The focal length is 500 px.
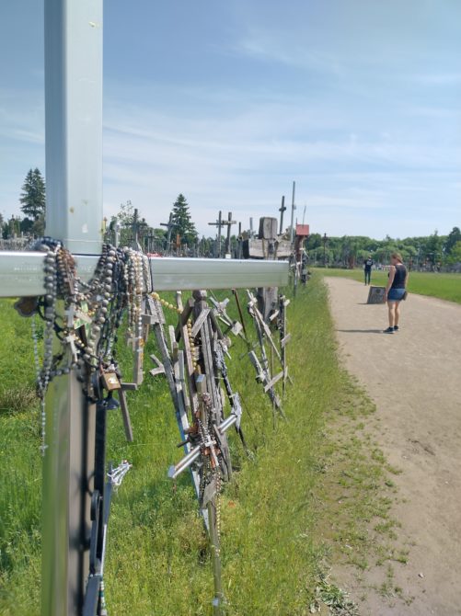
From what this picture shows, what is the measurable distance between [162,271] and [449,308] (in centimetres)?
1927

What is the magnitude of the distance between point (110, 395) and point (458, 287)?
34882 mm

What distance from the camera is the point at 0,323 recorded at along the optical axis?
11.0m

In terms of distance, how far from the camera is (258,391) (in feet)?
20.2

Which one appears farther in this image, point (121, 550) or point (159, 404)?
point (159, 404)

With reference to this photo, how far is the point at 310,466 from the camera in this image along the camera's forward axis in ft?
16.6

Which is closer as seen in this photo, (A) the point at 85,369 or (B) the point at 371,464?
(A) the point at 85,369

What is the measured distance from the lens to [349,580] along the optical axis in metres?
3.66

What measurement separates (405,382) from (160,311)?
5.83 meters

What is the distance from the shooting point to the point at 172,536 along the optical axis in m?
3.41

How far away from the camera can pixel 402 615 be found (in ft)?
11.0

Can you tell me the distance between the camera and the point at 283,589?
307 cm

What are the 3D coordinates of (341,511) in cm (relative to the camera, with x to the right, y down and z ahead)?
(100, 184, 452)

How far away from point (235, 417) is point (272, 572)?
1.05 m

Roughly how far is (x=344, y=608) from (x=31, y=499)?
244 centimetres

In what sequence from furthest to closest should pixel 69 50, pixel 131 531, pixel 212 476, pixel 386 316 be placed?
pixel 386 316
pixel 131 531
pixel 212 476
pixel 69 50

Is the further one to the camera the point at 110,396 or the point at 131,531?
the point at 131,531

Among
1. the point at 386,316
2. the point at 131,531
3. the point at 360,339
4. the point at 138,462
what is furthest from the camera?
the point at 386,316

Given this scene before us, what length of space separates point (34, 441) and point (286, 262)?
4.77 metres

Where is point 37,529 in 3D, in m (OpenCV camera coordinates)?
(-1.37, 1.57, 3.56)

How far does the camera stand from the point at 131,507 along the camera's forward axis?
149 inches

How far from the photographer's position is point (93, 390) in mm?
1341

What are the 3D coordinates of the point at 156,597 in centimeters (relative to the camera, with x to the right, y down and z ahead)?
(-41, 163, 282)
